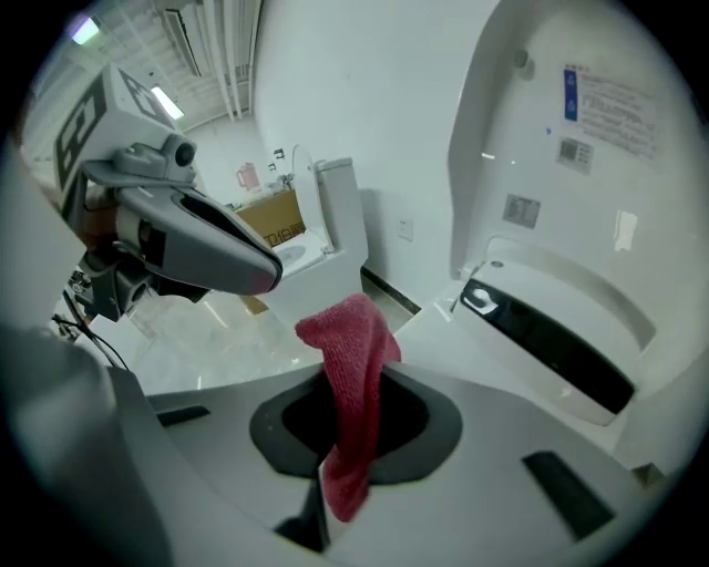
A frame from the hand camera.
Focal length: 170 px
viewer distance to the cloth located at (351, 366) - 0.072m.
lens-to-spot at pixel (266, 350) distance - 0.840m.
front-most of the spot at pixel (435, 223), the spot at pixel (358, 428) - The spot at pixel (358, 428).
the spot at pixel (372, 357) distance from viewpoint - 0.082m.
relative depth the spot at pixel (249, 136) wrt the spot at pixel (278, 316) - 1.841m.
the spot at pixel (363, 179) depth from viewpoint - 0.696m.
